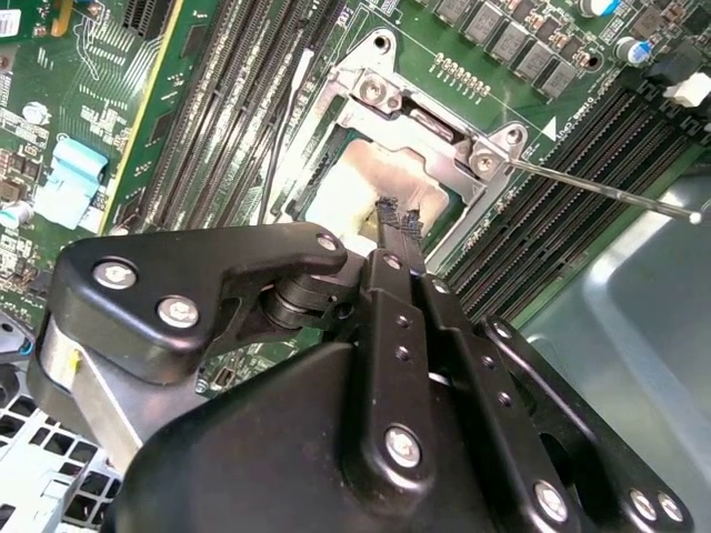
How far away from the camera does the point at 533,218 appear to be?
170 millimetres

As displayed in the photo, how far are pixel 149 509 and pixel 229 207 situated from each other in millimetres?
134

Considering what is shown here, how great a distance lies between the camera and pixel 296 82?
0.146 meters

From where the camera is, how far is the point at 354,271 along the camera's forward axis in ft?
0.393

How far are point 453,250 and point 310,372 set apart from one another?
11.4 cm

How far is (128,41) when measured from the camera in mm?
143

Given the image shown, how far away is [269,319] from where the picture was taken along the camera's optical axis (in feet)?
0.357

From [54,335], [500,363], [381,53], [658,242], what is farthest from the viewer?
[658,242]

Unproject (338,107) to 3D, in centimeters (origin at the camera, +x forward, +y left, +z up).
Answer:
(14.9, 0.5, 5.3)

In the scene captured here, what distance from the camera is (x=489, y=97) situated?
0.148 m

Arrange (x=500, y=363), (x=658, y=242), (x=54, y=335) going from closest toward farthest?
(x=54, y=335) < (x=500, y=363) < (x=658, y=242)

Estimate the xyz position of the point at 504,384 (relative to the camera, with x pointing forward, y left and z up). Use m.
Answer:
(0.089, -0.031, -0.024)

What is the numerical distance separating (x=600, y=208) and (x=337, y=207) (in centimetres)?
10.0

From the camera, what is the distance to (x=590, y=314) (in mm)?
173

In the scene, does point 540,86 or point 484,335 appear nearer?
point 484,335

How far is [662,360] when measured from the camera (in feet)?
0.459

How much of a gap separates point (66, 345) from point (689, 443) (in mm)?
153

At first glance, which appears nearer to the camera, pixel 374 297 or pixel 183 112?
pixel 374 297

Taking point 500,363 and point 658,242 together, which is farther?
point 658,242

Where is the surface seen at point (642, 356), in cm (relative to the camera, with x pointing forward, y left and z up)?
(14.6, -9.7, -3.1)

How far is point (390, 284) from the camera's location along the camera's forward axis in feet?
0.360

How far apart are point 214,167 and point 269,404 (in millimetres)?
116

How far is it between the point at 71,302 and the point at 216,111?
0.338 feet
